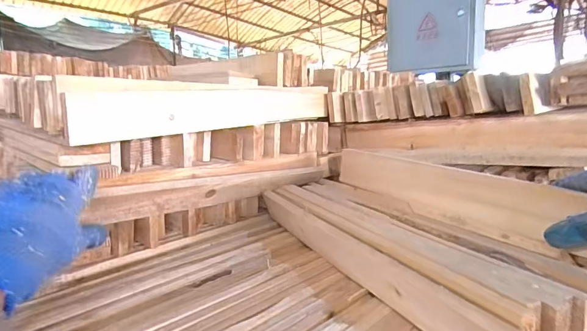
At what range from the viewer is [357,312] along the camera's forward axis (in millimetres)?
373

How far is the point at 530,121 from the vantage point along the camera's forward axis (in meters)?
0.585

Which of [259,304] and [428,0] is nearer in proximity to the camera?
[259,304]

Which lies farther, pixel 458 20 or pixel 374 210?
pixel 458 20

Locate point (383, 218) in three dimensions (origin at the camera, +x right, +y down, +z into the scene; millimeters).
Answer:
(115, 67, 497)

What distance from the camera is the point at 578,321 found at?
0.283 m

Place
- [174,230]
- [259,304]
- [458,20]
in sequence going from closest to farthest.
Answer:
[259,304] → [174,230] → [458,20]

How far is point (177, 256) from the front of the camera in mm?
542

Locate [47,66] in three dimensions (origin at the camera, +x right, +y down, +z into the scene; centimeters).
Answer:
(-72.2, -28.9, 114.5)

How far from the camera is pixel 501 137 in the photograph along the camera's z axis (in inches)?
24.33

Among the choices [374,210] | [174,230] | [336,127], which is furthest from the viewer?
[336,127]

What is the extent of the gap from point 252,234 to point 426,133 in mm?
359

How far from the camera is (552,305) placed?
0.271 m

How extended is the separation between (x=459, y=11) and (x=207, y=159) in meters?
1.838

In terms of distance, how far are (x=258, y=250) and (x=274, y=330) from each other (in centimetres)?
20.3

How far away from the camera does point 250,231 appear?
0.648m

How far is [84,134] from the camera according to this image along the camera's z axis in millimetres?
465

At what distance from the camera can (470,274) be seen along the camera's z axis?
32.1 cm

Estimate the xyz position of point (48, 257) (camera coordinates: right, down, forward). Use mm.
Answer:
(-197, 74, 314)

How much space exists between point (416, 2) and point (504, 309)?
2272 millimetres

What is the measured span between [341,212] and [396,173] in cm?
11.4

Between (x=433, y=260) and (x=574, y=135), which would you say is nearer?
(x=433, y=260)

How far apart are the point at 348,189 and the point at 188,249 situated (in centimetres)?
28.7
